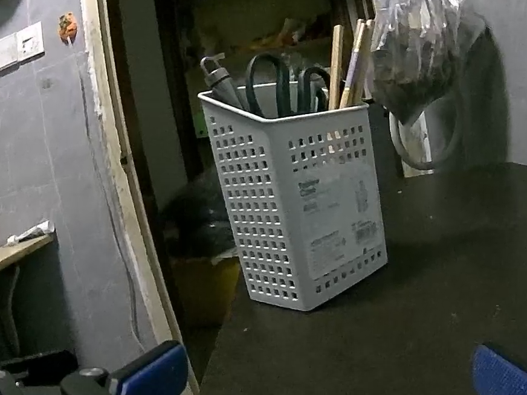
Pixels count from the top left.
from the camera's view, the grey tool handle is, relative to the plastic bag at <420, 54>, on the left.
To place the plastic bag at <420, 54> at the grey perforated utensil holder at <303, 197>, the robot would have to move it horizontally to the left in the image.
Sliding the grey perforated utensil holder at <303, 197> over to the grey tool handle would move it in the image in this vertical direction: up.
